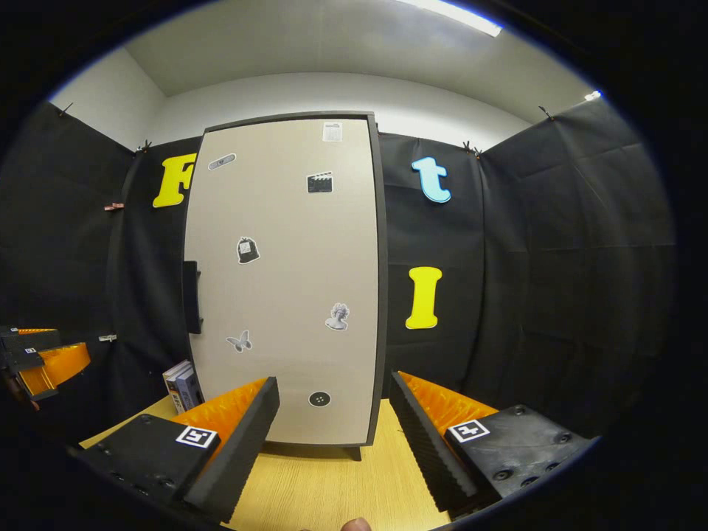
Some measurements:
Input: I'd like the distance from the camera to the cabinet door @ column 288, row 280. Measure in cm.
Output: Looks like 25.7 cm.
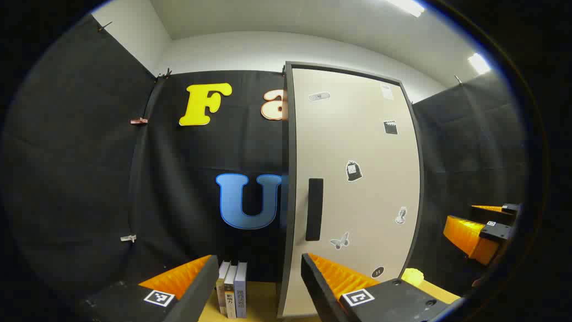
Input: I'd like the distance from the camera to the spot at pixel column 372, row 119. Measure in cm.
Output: Looks like 42.4 cm.
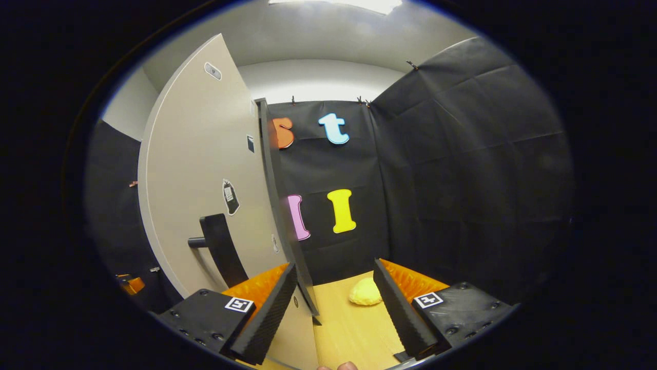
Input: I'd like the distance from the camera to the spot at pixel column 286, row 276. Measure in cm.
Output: Looks like 11.2 cm.
